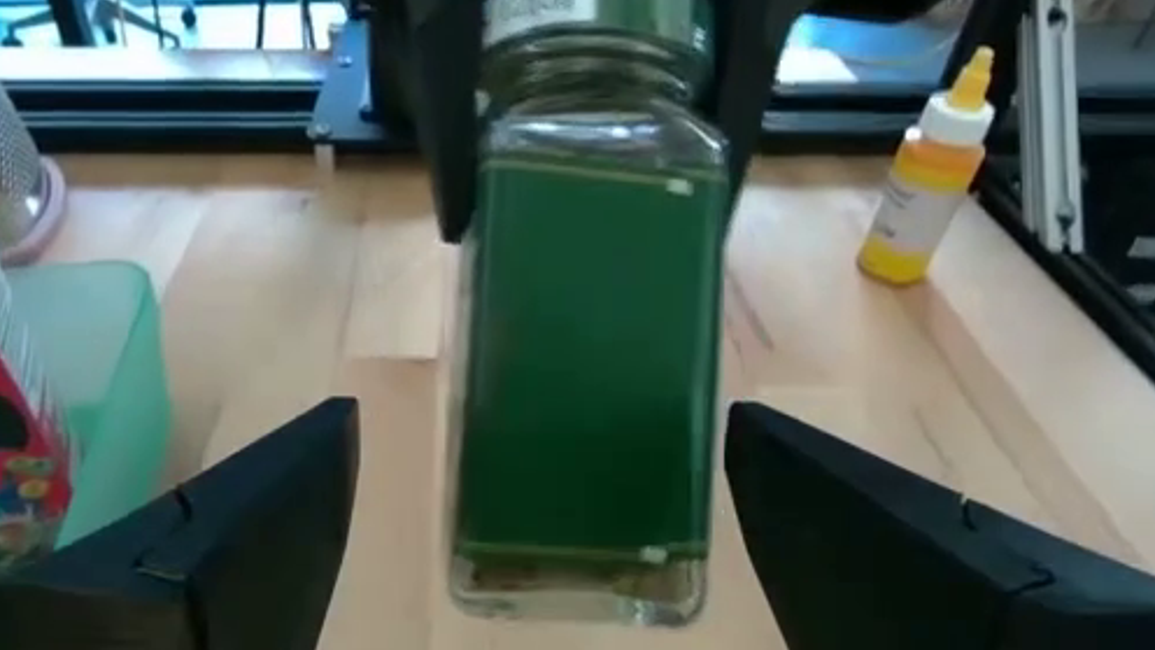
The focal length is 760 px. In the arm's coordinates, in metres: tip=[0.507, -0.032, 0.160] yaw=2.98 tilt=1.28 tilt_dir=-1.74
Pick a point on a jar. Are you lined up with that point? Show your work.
Jar: pixel (590, 294)
Going straight down, the gripper lands at: (534, 480)
Gap right in the image ~ 0.008 m
Gap up in the image ~ 0.020 m
Image right, in the arm's axes = (cos(yaw), sin(yaw)) = (cos(2.98), sin(2.98)) = (-0.987, 0.161)
Image up, in the arm's axes = (-sin(yaw), cos(yaw)) = (-0.161, -0.987)
Move = gap right * image right + gap up * image up = 0.008 * (-0.987, 0.161) + 0.020 * (-0.161, -0.987) = (-0.011, -0.018) m
Target = tip + move = (0.507, -0.032) + (-0.011, -0.018) = (0.496, -0.050) m
Length of the move = sqrt((-0.011)**2 + (-0.018)**2) = 0.021 m
Lined up (within 0.02 m)? 0.021 >= 0.02, so no
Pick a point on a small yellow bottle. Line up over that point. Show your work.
Small yellow bottle: pixel (941, 152)
Going straight down, the gripper lands at: (534, 480)
Gap right in the image ~ 0.212 m
Gap up in the image ~ 0.247 m
Image right, in the arm's axes = (cos(yaw), sin(yaw)) = (cos(2.98), sin(2.98)) = (-0.987, 0.161)
Image up, in the arm's axes = (-sin(yaw), cos(yaw)) = (-0.161, -0.987)
Move = gap right * image right + gap up * image up = 0.212 * (-0.987, 0.161) + 0.247 * (-0.161, -0.987) = (-0.249, -0.210) m
Target = tip + move = (0.507, -0.032) + (-0.249, -0.210) = (0.258, -0.242) m
Length of the move = sqrt((-0.249)**2 + (-0.210)**2) = 0.326 m
Lined up before moving (within 0.02 m)? 0.326 >= 0.02, so no
